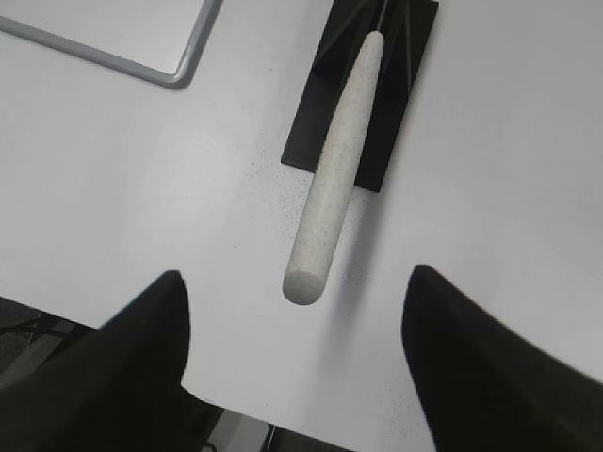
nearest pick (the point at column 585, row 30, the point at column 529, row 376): point at column 529, row 376
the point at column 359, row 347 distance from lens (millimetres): 342
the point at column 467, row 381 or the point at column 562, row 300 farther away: point at column 562, row 300
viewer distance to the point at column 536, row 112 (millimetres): 352
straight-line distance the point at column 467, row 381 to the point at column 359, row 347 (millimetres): 267
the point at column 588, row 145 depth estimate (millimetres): 349
